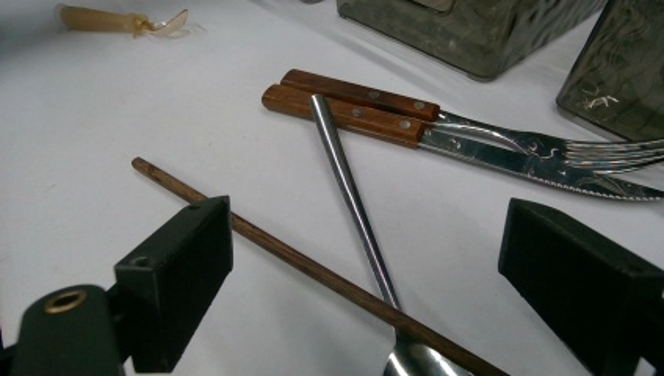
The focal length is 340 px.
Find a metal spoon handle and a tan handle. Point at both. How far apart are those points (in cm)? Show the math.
Metal spoon handle: at (326, 126), depth ≈ 18.6 cm
Tan handle: at (337, 90), depth ≈ 20.0 cm
Difference across the image ≈ 2.5 cm
Depth difference = 20.0 - 18.6 = 1.4 cm
Total distance = sqrt(difference across the image^2 + depth difference^2) = sqrt(2.5^2 + 1.4^2) = 2.9 cm
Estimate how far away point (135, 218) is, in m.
0.17
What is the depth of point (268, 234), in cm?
15.2
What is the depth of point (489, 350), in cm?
11.5
